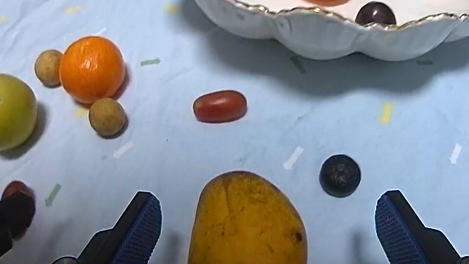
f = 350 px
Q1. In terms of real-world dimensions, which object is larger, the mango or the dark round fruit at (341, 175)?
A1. the mango

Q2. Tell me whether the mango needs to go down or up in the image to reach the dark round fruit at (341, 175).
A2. up

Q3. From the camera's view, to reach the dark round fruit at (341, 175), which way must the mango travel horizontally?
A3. right

